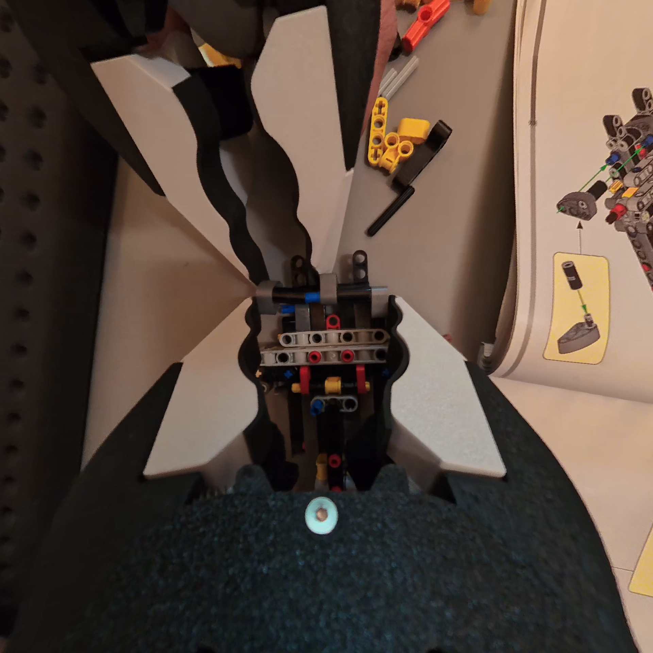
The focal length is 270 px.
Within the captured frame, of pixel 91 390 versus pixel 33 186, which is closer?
pixel 33 186

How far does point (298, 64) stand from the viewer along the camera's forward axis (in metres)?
0.08

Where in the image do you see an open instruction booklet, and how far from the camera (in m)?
(583, 247), 0.119 m

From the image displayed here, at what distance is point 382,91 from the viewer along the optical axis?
0.14 metres

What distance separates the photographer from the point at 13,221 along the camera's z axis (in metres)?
0.15

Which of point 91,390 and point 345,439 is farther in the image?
point 91,390

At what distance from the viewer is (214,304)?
0.545 feet

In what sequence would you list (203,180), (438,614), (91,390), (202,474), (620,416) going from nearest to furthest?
(438,614), (202,474), (203,180), (620,416), (91,390)

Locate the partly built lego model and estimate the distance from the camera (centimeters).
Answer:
(328, 350), 13.1 centimeters

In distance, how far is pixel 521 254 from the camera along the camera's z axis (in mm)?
119

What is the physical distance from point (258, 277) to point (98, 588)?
0.394 feet

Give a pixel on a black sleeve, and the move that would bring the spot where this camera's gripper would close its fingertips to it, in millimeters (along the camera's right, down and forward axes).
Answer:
[288, 295], offset (-17, 0, -22)

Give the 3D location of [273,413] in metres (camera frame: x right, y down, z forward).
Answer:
(-0.033, 0.053, 0.168)

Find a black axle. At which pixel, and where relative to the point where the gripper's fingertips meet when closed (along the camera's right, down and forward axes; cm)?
(390, 215), offset (3.5, -4.3, -0.8)

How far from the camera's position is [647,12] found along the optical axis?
122mm

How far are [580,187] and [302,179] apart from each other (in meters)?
0.12

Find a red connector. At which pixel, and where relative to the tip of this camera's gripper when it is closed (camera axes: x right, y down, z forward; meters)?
[422, 23], offset (0.046, -0.129, -0.022)

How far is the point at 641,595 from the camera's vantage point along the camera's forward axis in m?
0.15

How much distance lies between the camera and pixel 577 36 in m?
0.13

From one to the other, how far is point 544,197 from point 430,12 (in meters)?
0.10

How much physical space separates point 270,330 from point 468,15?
0.19 metres

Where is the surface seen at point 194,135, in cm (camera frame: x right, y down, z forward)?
(-4.4, -6.3, 9.1)

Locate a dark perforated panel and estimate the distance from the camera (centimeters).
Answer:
(32,247), 15.4 centimeters
